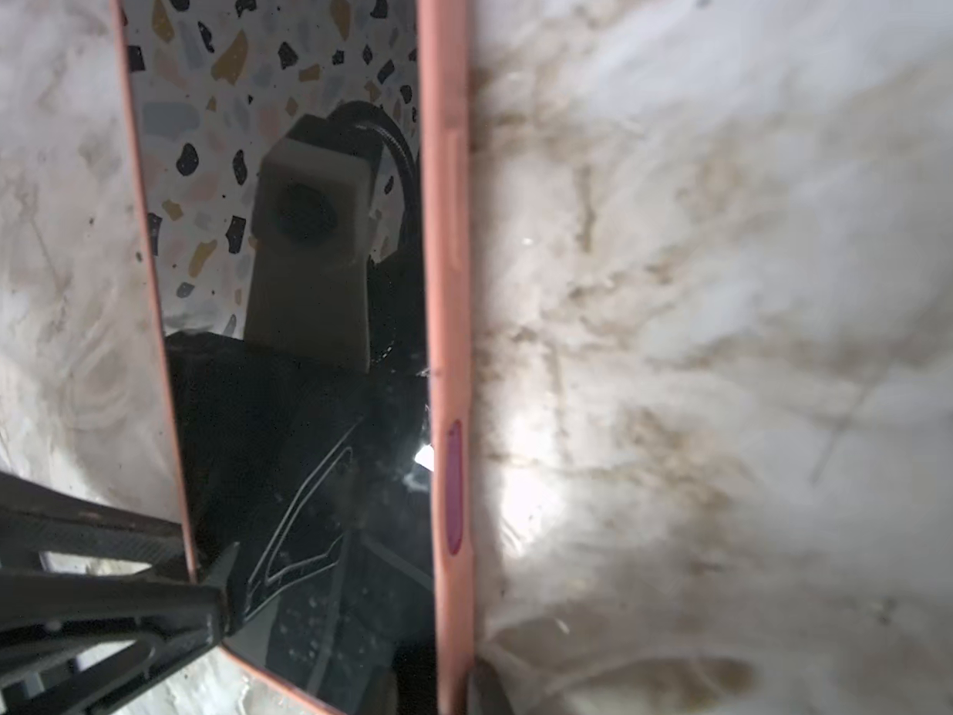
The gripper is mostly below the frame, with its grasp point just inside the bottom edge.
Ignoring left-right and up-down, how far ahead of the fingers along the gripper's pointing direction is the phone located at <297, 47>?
1.7 in
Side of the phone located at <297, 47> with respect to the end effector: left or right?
Left
